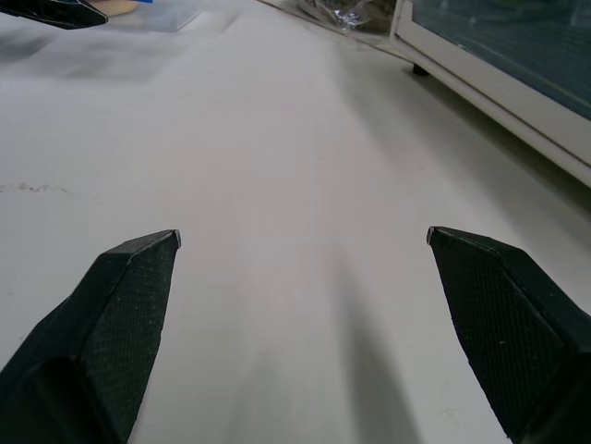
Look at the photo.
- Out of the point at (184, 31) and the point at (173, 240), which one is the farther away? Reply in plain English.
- the point at (184, 31)
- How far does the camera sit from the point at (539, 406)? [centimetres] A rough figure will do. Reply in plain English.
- Around 6 centimeters.
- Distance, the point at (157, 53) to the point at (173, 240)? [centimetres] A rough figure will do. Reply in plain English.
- ~34 centimeters
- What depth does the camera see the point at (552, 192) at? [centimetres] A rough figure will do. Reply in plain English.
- It's about 22 centimeters away.
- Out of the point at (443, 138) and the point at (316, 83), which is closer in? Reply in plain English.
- It looks like the point at (443, 138) is nearer.
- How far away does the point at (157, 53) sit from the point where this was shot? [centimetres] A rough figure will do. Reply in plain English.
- About 37 centimeters.
